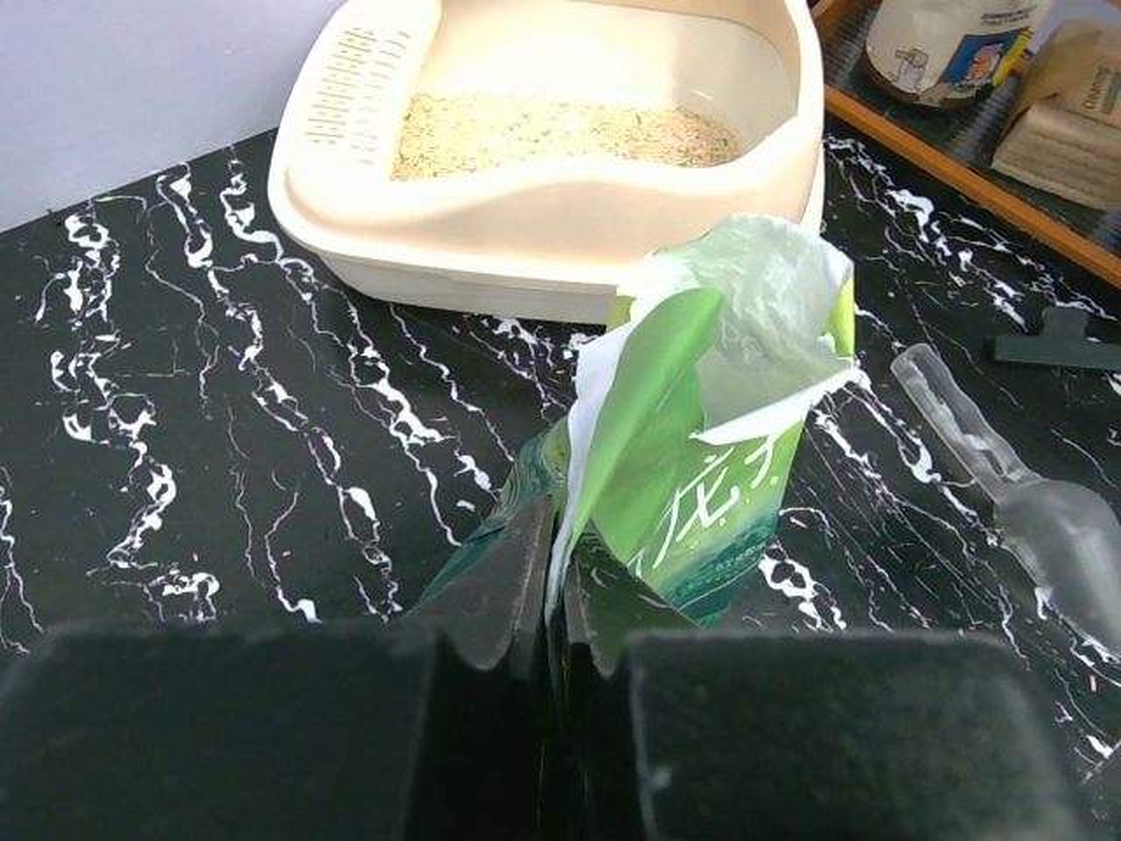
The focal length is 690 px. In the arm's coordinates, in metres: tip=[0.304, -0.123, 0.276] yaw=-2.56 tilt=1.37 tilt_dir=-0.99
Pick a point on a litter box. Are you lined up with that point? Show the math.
Litter box: pixel (531, 237)
Going straight down, the gripper lands at: (554, 515)
Offset right in the picture ≈ -0.013 m
Offset up in the picture ≈ 0.232 m
Picture right, in the arm's axes = (cos(yaw), sin(yaw)) = (cos(-2.56), sin(-2.56)) = (-0.836, -0.549)
Picture up, in the arm's axes = (-sin(yaw), cos(yaw)) = (0.549, -0.836)
Move = offset right × picture right + offset up × picture up = -0.013 × (-0.836, -0.549) + 0.232 × (0.549, -0.836) = (0.138, -0.187) m
New position = tip + move = (0.304, -0.123) + (0.138, -0.187) = (0.442, -0.310) m
Length of the move = √(0.138² + (-0.187)²) = 0.232 m
Lined up (within 0.02 m)? 0.232 ≥ 0.02, so no
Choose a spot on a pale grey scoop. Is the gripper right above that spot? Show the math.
Pale grey scoop: pixel (1060, 526)
Going straight down, the gripper lands at: (554, 515)
Offset right in the picture ≈ 0.311 m
Offset up in the picture ≈ 0.093 m
Picture right, in the arm's axes = (cos(yaw), sin(yaw)) = (cos(-2.56), sin(-2.56)) = (-0.836, -0.549)
Picture up, in the arm's axes = (-sin(yaw), cos(yaw)) = (0.549, -0.836)
Move = offset right × picture right + offset up × picture up = 0.311 × (-0.836, -0.549) + 0.093 × (0.549, -0.836) = (-0.209, -0.248) m
New position = tip + move = (0.304, -0.123) + (-0.209, -0.248) = (0.095, -0.371) m
Length of the move = √((-0.209)² + (-0.248)²) = 0.324 m
Lined up (within 0.02 m)? 0.324 ≥ 0.02, so no
